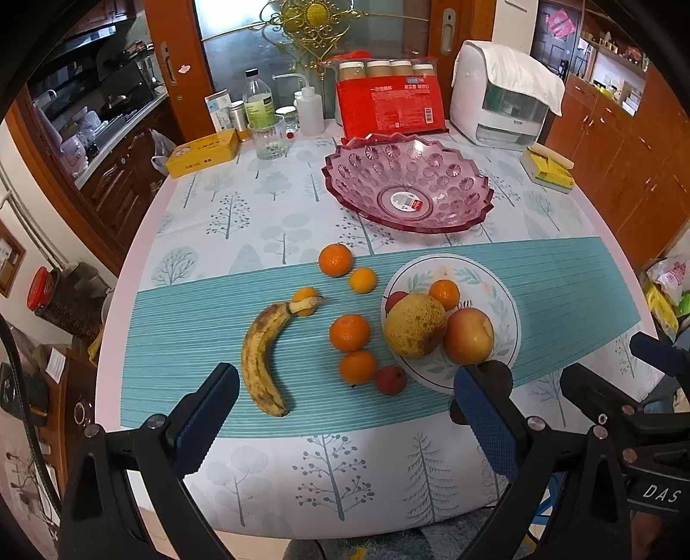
**Question:** Which is at a greater distance from the camera, the yellow carton at pixel 216,148 or the small orange mandarin at pixel 358,366?
**Answer:** The yellow carton.

**Question:** need width of the small orange mandarin at pixel 358,366
**Answer:** 3.9 centimeters.

**Question:** How far would I have to move to get from the yellow carton at pixel 216,148 to the small orange mandarin at pixel 358,366 in a straight line?
**Answer:** 57.0 centimeters.

